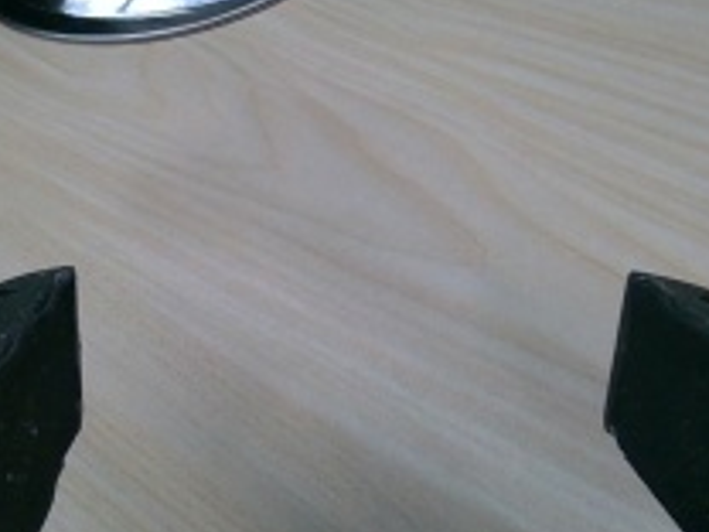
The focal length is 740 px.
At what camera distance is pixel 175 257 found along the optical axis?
169mm

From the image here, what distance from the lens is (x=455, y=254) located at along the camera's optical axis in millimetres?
168

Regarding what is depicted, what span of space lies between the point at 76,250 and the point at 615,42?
0.15 metres

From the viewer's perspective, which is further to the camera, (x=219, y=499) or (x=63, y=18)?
(x=63, y=18)

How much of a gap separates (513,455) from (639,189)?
0.238 ft

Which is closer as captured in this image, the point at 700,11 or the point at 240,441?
the point at 240,441

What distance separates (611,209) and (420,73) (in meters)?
0.06

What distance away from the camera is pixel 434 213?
0.572 ft

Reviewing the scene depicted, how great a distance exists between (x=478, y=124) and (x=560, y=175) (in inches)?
0.96

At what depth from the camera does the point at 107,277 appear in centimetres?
16.6

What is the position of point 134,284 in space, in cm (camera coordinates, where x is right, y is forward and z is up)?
(-5.0, 16.5, -0.4)

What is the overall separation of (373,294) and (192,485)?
5.5 centimetres

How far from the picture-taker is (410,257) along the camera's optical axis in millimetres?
167

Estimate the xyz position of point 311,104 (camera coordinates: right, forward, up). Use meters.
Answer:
(-0.012, 0.196, 0.043)

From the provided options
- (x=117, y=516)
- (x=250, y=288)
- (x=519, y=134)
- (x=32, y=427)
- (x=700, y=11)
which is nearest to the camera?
(x=32, y=427)

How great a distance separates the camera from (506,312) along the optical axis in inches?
6.26

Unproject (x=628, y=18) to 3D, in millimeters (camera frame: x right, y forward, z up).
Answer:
(74, 210, 68)

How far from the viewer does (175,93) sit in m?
0.20

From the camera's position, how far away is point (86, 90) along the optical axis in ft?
0.66

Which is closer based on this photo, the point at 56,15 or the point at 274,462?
the point at 274,462

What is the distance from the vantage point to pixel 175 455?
0.466ft

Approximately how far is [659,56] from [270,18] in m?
0.11

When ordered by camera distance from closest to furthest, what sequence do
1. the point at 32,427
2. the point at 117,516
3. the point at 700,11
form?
the point at 32,427 < the point at 117,516 < the point at 700,11
